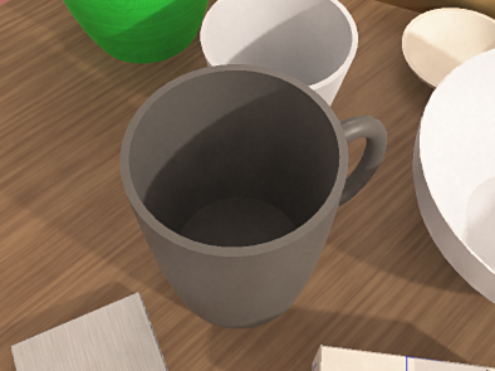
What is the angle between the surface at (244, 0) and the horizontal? 81°
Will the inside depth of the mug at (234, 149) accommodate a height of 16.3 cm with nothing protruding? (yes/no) no
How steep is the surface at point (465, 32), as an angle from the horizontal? 41°
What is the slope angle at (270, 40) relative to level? 81°
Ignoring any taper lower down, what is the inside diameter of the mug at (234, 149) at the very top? 8.2 cm
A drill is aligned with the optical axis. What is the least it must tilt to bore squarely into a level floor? 30°
